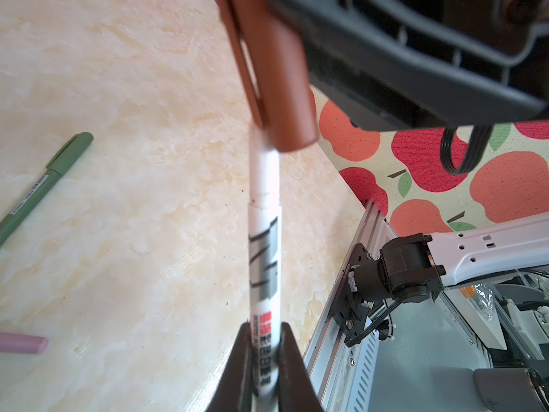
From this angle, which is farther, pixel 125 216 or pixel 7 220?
pixel 125 216

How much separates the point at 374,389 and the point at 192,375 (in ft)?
1.00

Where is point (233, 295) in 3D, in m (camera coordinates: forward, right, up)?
(0.293, -0.052, -0.105)

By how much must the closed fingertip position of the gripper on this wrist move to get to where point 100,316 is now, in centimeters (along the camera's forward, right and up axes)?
(10.7, -15.2, -4.3)

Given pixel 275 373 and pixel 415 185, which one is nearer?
pixel 275 373

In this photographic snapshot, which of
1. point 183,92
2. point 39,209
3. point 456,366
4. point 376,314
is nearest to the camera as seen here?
point 39,209

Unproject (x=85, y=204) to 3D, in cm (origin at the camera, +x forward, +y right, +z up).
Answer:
(23.0, -19.6, 0.2)

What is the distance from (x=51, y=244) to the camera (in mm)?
200

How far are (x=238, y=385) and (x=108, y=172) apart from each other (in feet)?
0.91

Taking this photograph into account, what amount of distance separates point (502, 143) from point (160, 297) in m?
0.70

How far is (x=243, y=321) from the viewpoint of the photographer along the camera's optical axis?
28.6cm

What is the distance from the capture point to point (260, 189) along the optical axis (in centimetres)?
6.2

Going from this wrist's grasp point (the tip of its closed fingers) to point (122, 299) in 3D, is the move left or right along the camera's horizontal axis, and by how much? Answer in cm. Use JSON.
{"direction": "left", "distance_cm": 14.2}

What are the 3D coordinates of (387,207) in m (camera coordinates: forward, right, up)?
(0.690, 0.327, -0.004)

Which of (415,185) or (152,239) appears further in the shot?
(415,185)

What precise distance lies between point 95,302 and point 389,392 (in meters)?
0.45

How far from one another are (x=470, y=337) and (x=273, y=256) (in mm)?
932

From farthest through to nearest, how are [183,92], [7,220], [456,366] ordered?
[456,366]
[183,92]
[7,220]

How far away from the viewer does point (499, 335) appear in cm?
75.0

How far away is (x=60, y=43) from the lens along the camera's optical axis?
0.28 m

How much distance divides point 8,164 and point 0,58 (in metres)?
0.13

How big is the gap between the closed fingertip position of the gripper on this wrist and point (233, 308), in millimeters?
208

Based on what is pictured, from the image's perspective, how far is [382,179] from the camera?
663 millimetres

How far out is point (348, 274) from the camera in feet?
1.48

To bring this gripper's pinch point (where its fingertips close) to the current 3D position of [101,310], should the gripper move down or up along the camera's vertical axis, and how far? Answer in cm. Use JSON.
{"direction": "down", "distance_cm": 4.0}

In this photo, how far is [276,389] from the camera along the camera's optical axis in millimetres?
79

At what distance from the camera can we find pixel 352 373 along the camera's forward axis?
0.36 m
